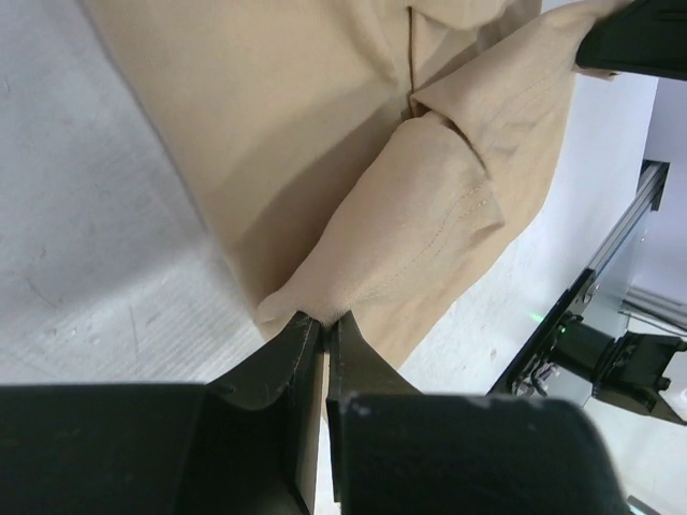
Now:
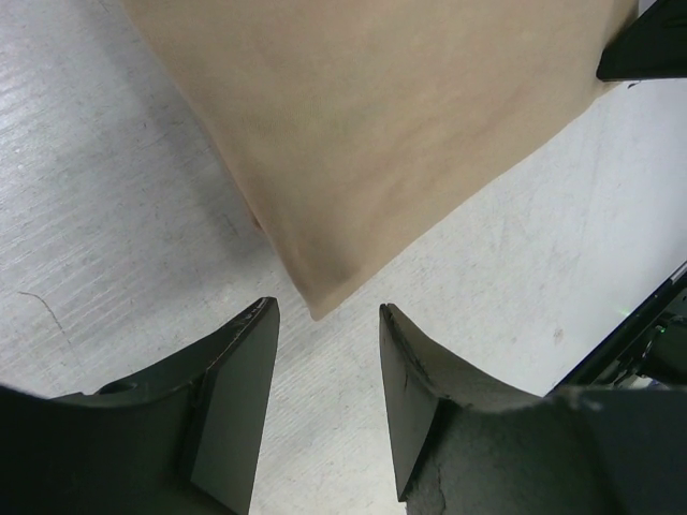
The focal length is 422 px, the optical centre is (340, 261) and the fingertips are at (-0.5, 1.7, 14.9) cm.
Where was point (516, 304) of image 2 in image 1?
[466, 344]
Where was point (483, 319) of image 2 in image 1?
[444, 361]
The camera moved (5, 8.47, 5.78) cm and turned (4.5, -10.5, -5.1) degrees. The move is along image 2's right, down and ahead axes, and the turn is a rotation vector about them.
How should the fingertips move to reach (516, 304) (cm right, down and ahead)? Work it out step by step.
In image 1: (466, 344)
Lens distortion: small
Corrected for the turn = (466, 344) rotated by (-4.5, 10.5, 5.1) degrees = (549, 403)
Disparity in y = 403 - 304 = 99 px
Pixels from centre = 403 - 261 = 142 px
Depth = (focal length * move down - pixels from centre * move ahead) / disparity = (422 * 8.47 - 142 * 5.78) / 99 = (3574.34 - 820.76) / 99 = 2753.58 / 99 = 27.8 cm
Right of the camera = (x - centre x) * depth / focal length = (516 - 340) * 27.8 / 422 = 11.6 cm
Down from the camera = (y - centre y) * depth / focal length = (304 - 261) * 27.8 / 422 = 2.8 cm
From the fingertips = (right, down, depth) - fingertips = (11.6, 2.8, 27.8) - (-0.5, 1.7, 14.9) = (12.1, 1.1, 12.9) cm
Would the fingertips close on that exact spot? no
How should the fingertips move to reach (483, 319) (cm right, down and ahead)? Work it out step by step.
In image 1: (444, 361)
Lens distortion: small
Corrected for the turn = (444, 361) rotated by (-4.5, 10.5, 5.1) degrees = (523, 418)
Disparity in y = 418 - 319 = 99 px
Pixels from centre = 418 - 261 = 157 px
Depth = (focal length * move down - pixels from centre * move ahead) / disparity = (422 * 8.47 - 157 * 5.78) / 99 = (3574.34 - 907.46) / 99 = 2666.88 / 99 = 26.9 cm
Right of the camera = (x - centre x) * depth / focal length = (483 - 340) * 26.9 / 422 = 9.1 cm
Down from the camera = (y - centre y) * depth / focal length = (319 - 261) * 26.9 / 422 = 3.7 cm
From the fingertips = (right, down, depth) - fingertips = (9.1, 3.7, 26.9) - (-0.5, 1.7, 14.9) = (9.6, 2.0, 12.0) cm
Would the fingertips close on that exact spot? no
